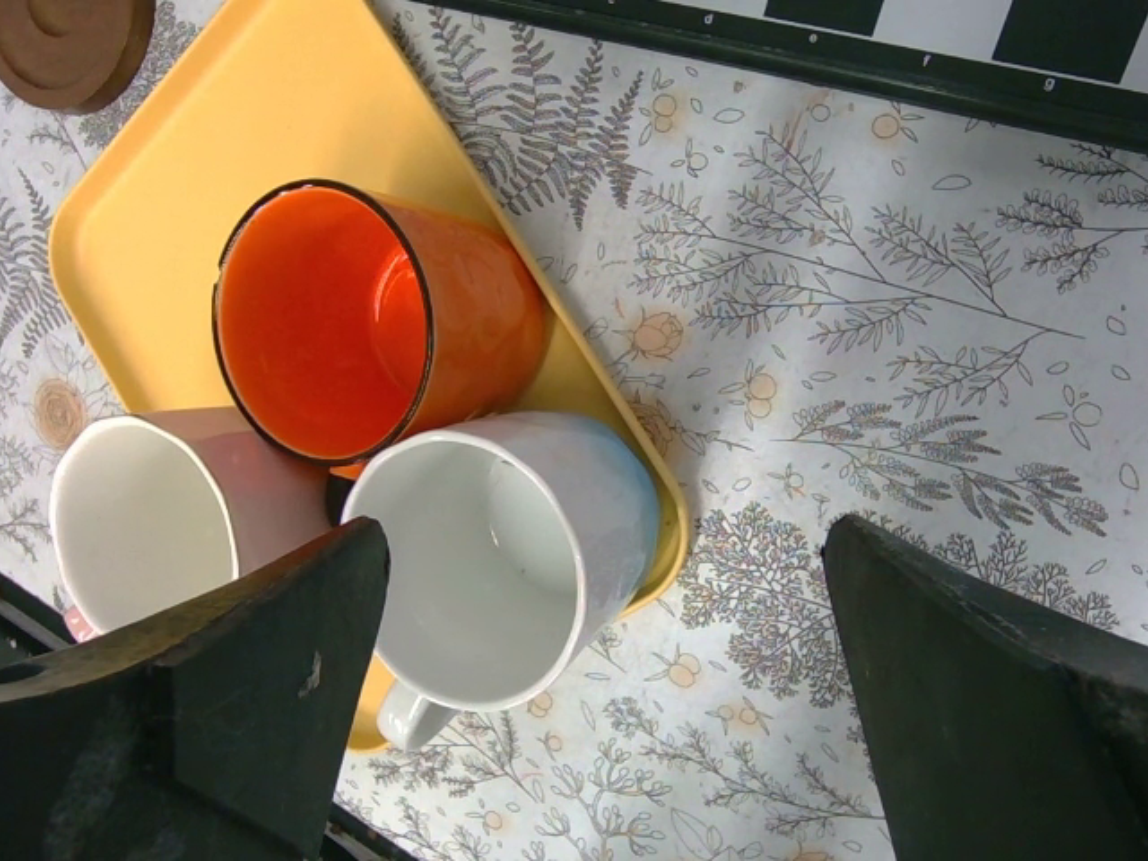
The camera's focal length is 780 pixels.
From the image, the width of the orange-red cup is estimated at one hundred twelve millimetres.
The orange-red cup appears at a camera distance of three hundred twenty-one millimetres.
